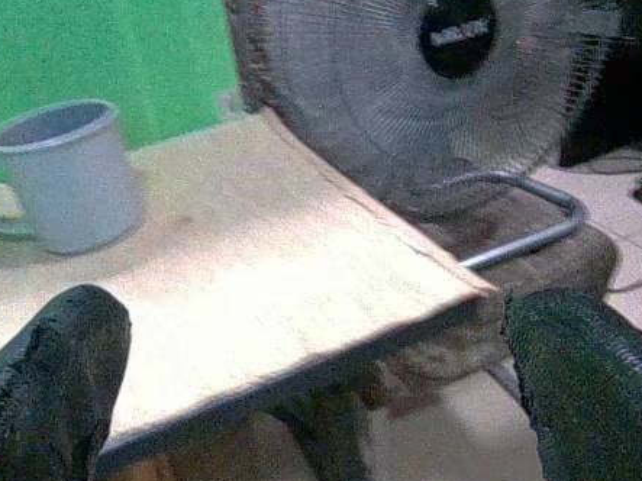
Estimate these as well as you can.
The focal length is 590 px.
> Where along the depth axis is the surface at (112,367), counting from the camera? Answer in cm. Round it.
9 cm
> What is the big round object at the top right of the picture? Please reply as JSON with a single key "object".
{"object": "electric fan"}
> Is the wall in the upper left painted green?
Yes, it's bright green.
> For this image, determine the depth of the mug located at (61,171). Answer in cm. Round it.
34 cm
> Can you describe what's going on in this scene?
A pale mug sits on a light-colored tabletop with a worn edge, in front of a bright green background. Beside the table is a large fan with a metal tube stand, resting on a brownish surface. Two dark gripper fingers reach in from the lower corners, and the image is rather grainy.
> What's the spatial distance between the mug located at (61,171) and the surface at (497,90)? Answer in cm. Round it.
49 cm
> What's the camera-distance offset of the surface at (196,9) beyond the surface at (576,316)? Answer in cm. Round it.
40 cm
